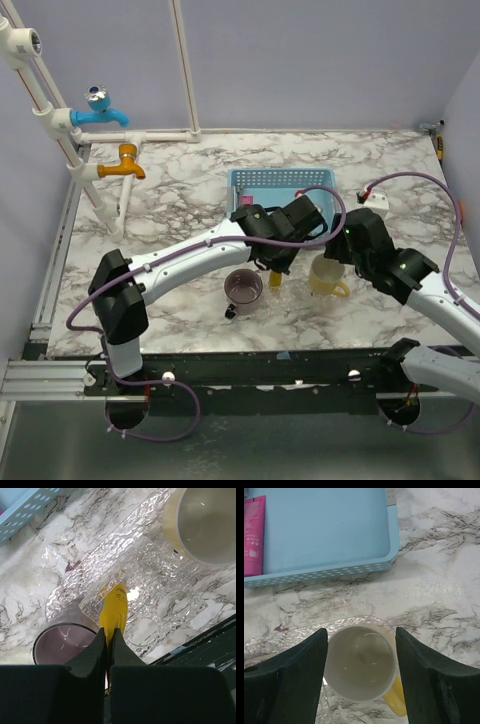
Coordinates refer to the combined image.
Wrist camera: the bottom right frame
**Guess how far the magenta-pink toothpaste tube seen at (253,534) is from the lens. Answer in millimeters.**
About 329 mm.

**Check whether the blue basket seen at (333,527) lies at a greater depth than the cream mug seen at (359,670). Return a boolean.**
True

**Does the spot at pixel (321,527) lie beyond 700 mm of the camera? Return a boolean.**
False

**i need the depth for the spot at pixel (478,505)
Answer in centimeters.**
About 28.1 cm.

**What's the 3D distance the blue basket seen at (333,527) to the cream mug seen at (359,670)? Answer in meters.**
About 0.231 m.

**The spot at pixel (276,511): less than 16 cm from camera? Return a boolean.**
False

